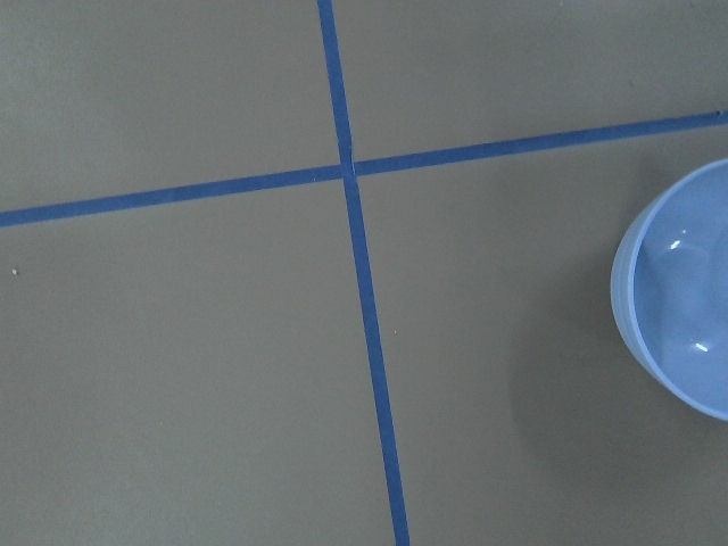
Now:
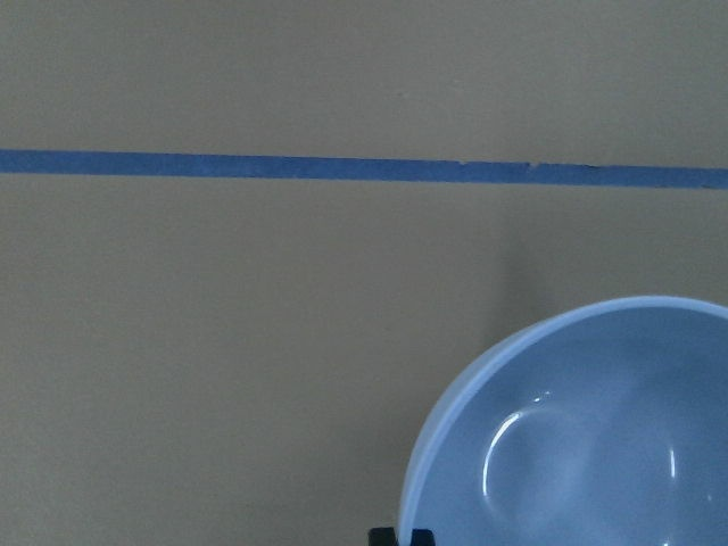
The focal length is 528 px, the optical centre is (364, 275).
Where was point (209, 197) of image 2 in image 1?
[526, 166]
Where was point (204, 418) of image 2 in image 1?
[542, 306]
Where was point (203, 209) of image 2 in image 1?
[523, 174]
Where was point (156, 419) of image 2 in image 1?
[513, 310]
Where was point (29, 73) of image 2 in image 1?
[408, 108]
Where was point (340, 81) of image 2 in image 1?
[594, 80]
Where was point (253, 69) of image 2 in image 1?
[540, 83]
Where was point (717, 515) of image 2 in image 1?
out of view
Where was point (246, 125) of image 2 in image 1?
[541, 118]
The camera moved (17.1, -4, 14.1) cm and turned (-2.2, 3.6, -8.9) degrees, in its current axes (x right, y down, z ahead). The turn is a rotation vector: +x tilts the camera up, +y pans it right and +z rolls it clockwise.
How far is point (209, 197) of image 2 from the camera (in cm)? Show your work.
In image 1: (526, 166)
Lens distortion: small
With the camera's turn undone = (526, 166) rotated by (2.2, -3.6, 8.9) degrees = (508, 171)
Shift in x = 508 - 209 = 299 px
Pixels from centre = 508 - 364 = 144 px
Depth = (focal length * move right - pixels from centre * move ahead) / shift = (528 * 17.1 - 144 * 14.1) / 299 = (9028.8 - 2030.4) / 299 = 6998.4 / 299 = 23.4 cm
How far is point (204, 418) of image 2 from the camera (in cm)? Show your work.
In image 1: (542, 306)
Lens distortion: small
With the camera's turn undone = (542, 306) rotated by (2.2, -3.6, 8.9) degrees = (500, 309)
Shift in x = 500 - 204 = 296 px
Pixels from centre = 500 - 364 = 136 px
Depth = (focal length * move right - pixels from centre * move ahead) / shift = (528 * 17.1 - 136 * 14.1) / 296 = (9028.8 - 1917.6) / 296 = 7111.2 / 296 = 24.0 cm
